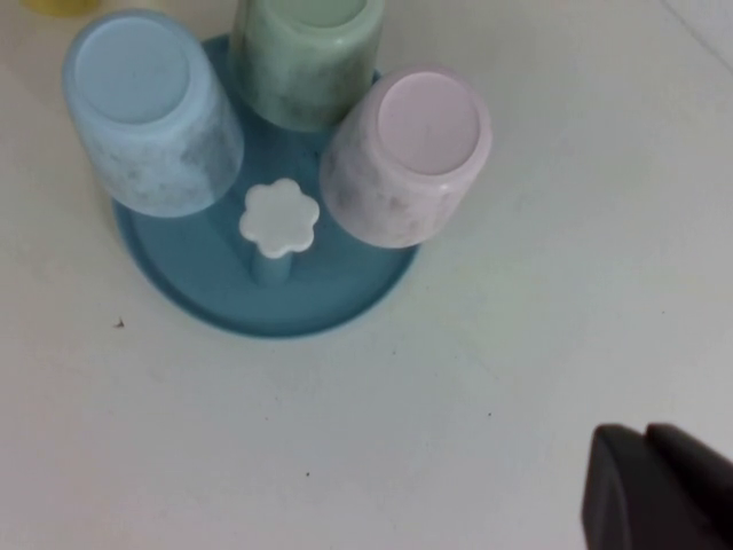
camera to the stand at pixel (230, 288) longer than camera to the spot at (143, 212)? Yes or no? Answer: Yes
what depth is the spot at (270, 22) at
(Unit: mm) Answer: 293 mm
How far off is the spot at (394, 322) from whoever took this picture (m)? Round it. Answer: 0.43 m
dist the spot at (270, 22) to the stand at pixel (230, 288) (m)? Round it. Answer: 0.17 m
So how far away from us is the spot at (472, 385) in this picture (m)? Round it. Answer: 0.44 m
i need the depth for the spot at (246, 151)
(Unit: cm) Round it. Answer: 43 cm
